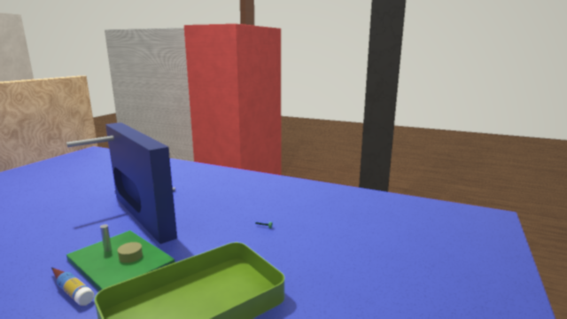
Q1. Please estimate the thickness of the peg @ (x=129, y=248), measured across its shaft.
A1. 28 millimetres

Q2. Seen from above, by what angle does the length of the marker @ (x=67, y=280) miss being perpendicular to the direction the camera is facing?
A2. 38 degrees

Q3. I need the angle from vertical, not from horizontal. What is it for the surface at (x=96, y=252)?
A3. 90 degrees

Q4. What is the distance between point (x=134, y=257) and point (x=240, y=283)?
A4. 139 millimetres

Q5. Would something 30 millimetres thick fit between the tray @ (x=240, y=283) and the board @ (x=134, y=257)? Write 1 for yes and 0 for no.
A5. 0

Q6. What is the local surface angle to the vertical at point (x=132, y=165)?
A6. 0 degrees

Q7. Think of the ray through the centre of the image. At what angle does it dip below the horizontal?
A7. 17 degrees

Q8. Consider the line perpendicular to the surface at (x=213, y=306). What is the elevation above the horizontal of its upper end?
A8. 90 degrees

